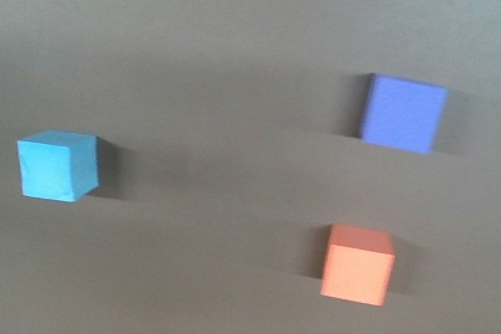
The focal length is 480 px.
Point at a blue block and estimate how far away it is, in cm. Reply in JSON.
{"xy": [57, 164], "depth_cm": 49.7}
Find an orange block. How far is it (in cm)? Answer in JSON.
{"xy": [359, 265], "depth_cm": 49.2}
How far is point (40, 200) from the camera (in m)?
0.59
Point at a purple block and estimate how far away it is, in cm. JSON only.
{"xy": [403, 113], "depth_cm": 42.8}
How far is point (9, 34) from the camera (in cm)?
52.3
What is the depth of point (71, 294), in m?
0.64
